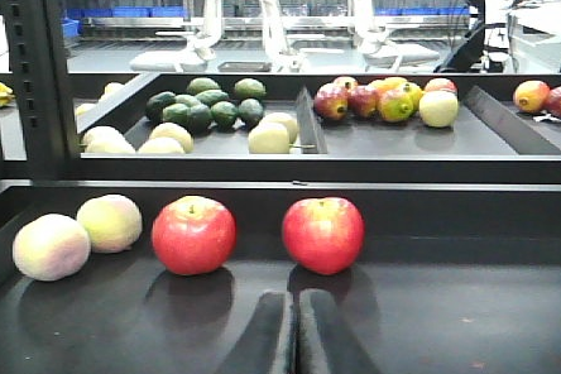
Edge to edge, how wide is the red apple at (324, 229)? 9.4 centimeters
